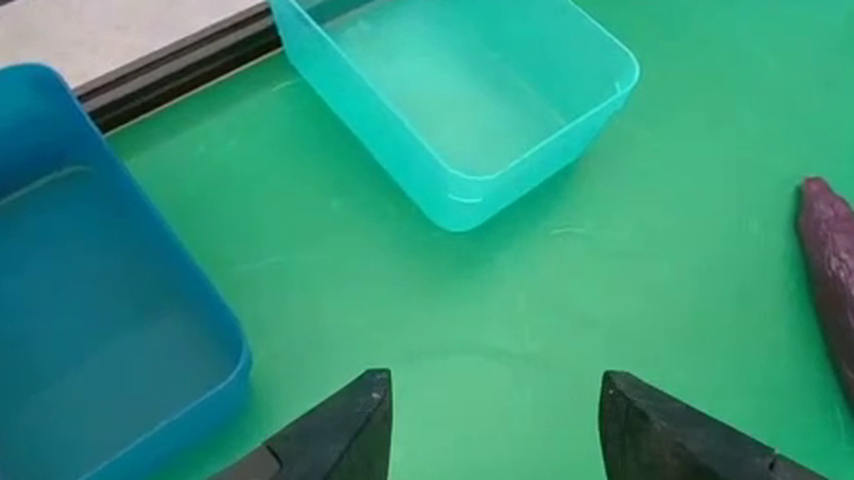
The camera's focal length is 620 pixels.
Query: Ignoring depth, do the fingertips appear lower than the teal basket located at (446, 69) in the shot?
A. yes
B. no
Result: A. yes
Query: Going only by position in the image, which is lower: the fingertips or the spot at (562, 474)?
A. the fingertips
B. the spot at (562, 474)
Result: B. the spot at (562, 474)
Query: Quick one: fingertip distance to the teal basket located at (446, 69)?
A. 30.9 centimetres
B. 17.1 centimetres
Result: A. 30.9 centimetres
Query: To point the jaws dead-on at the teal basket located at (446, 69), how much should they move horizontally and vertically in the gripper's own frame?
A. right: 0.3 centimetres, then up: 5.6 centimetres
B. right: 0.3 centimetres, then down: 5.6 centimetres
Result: A. right: 0.3 centimetres, then up: 5.6 centimetres
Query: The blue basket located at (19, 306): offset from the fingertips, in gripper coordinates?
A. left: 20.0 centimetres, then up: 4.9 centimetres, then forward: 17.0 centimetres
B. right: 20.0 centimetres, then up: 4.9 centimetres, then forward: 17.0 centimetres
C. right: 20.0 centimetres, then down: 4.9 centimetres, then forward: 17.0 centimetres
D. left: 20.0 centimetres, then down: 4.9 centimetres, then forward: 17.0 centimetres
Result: D. left: 20.0 centimetres, then down: 4.9 centimetres, then forward: 17.0 centimetres
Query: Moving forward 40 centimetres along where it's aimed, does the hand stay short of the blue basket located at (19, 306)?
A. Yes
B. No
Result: B. No
